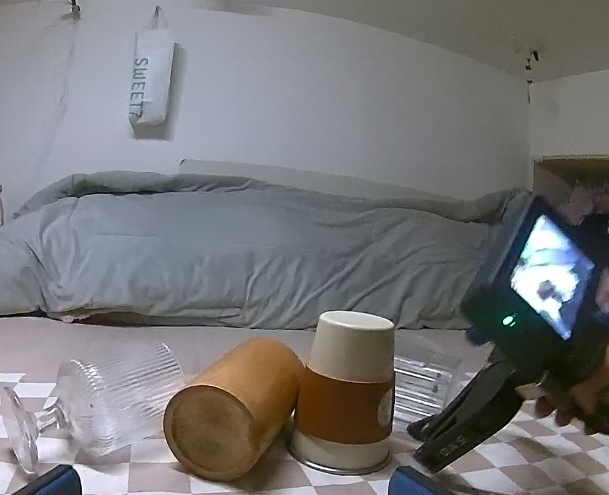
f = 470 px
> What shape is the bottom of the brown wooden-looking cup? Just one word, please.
Round
> Measure the wooden cup @ (x=233, y=408) to the surface at (x=311, y=53), straight line. Round it. Tell me briefly.
Somewhere around 1.41 meters.
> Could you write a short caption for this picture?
Several cups and glasses sit on a checkered surface beside a black handheld gripper with a lit screen.
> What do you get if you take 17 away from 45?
Taking 17 away from 45 leaves 28.
> Let me know the depth of the wooden cup @ (x=233, y=408). Round it. Tell me briefly.
0.26 meters.
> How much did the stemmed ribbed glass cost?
I can't tell what the glass cost from a photo.
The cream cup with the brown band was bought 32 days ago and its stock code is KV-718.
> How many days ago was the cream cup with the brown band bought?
The cream cup with the brown band was bought 32 days ago.
